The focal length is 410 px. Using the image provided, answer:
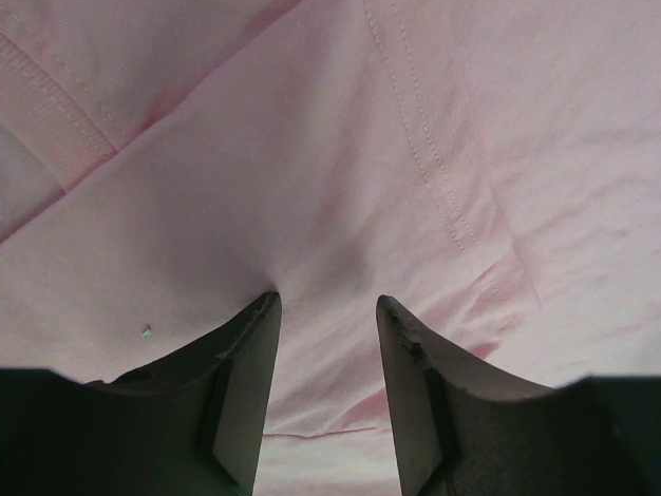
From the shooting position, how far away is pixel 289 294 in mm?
152

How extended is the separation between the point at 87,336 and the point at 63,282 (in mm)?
22

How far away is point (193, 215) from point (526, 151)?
0.412ft

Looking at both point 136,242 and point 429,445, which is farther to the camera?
point 136,242

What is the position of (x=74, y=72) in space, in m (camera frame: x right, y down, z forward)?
(-0.059, -0.041, 0.095)

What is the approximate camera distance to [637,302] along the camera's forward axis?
260 millimetres

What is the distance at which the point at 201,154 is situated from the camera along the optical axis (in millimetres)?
115

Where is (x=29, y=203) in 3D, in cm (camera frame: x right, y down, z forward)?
(-7.8, -1.2, 10.6)

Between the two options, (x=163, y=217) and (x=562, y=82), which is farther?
(x=562, y=82)

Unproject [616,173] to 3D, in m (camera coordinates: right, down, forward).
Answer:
(0.131, -0.034, 0.187)

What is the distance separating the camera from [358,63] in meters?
0.12

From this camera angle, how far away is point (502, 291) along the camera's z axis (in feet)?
0.63

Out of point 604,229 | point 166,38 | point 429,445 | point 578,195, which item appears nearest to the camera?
point 429,445

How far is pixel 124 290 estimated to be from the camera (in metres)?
0.13

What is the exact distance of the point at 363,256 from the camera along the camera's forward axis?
0.514 ft

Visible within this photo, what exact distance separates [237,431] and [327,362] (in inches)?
3.27

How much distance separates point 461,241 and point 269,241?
82 mm

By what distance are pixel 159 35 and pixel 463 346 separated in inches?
7.16

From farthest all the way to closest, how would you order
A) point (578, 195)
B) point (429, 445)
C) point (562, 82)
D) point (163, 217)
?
point (578, 195)
point (562, 82)
point (163, 217)
point (429, 445)

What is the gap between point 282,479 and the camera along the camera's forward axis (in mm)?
218

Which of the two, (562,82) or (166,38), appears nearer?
(166,38)

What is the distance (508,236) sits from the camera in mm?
179

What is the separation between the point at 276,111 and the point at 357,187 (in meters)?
0.04
